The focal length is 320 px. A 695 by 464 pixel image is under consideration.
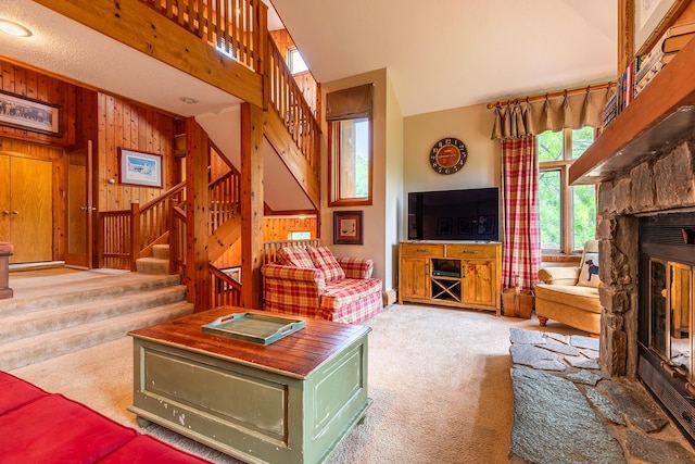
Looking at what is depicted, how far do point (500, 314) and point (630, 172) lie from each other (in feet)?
8.37

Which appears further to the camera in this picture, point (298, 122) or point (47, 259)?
point (47, 259)

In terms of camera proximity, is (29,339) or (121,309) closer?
(29,339)

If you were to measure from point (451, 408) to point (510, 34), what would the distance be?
3845 millimetres

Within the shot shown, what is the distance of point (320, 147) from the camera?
472cm

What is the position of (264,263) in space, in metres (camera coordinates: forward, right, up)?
(3.68, -0.95, -0.36)

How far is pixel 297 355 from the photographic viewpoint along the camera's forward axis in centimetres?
145

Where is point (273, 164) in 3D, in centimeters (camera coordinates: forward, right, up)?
(420, -97, 88)

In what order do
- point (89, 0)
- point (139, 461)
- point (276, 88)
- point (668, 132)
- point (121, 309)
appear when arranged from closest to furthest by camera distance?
point (139, 461), point (668, 132), point (89, 0), point (121, 309), point (276, 88)

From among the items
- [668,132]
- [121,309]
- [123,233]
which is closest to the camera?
[668,132]

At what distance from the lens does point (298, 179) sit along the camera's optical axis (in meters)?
4.29

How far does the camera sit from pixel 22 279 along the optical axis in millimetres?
3979

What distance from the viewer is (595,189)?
374 cm

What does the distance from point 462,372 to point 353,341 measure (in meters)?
1.20

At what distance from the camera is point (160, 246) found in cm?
484

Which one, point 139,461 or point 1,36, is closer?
point 139,461

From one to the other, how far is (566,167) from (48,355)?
5586mm

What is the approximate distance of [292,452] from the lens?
1.30 m

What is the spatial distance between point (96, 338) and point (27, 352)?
1.49 ft

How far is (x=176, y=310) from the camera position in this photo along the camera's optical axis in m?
3.52

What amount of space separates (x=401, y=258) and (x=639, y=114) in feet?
11.1

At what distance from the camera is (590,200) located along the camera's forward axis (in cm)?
389

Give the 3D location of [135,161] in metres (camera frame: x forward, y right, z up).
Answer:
(5.76, -3.81, 1.27)
